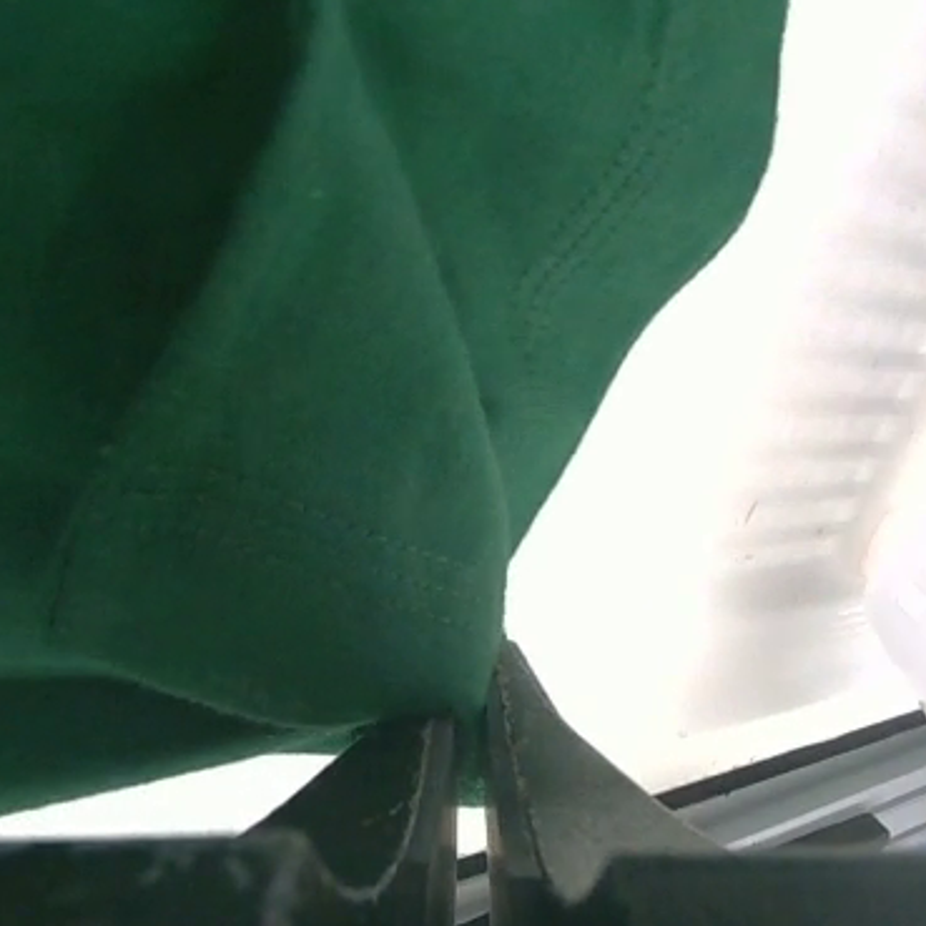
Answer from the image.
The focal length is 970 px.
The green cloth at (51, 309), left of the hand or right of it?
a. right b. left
b.
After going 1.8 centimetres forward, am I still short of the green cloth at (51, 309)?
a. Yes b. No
b.
